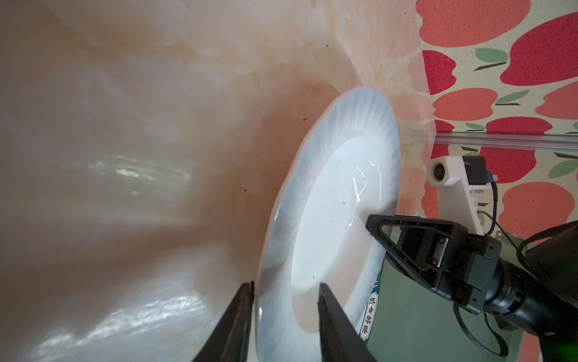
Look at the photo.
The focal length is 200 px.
Question: Camera-to-spot at pixel 504,80 range, in centimeters? Leave out the unit.
Answer: 43.1

Question: Tell me how far into the scene the spot at pixel 519,18 sits, measured from the camera. [centimeters] Leave out the unit.
Answer: 30.4

Question: Estimate the camera's range to the spot at pixel 331,341. [centimeters] Leave out the unit.
Answer: 7.2

